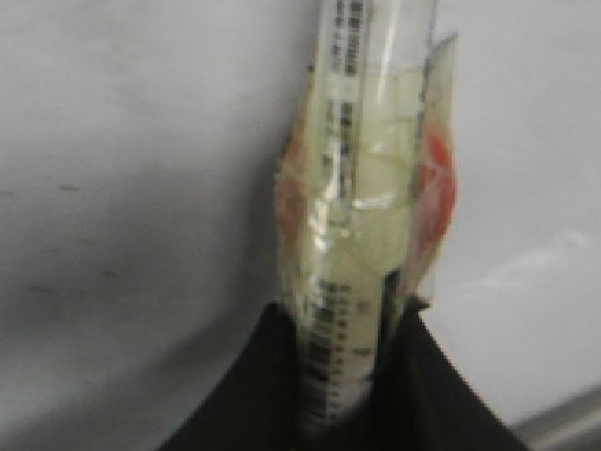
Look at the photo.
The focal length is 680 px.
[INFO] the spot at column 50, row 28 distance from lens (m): 0.10
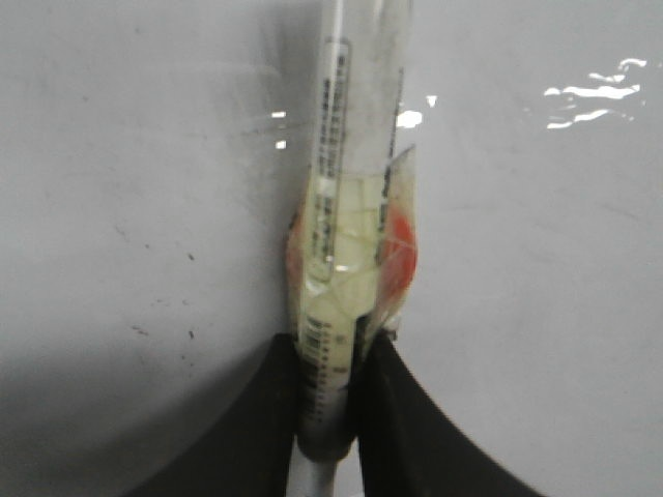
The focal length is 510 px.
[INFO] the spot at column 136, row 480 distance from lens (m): 0.13
